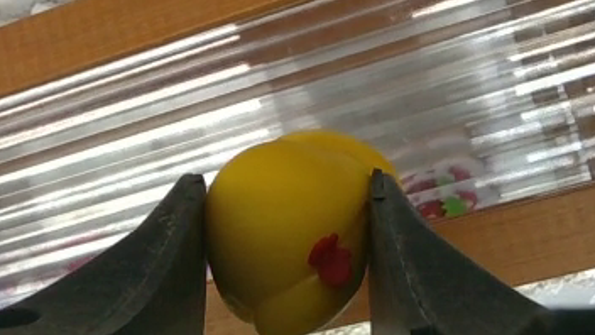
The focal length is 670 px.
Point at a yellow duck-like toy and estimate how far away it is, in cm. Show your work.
Location: (286, 203)
Edge pixels: (256, 329), (317, 131)
Apparent size = √((317 - 256)² + (329 - 131)²) = 207 px
True size ≈ 4.2 cm
Distance = focal length · true size / apparent size = 670 · 4.2 / 207 = 13.6 cm
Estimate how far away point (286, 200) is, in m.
0.125
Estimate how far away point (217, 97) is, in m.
0.193
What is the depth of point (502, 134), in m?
0.181
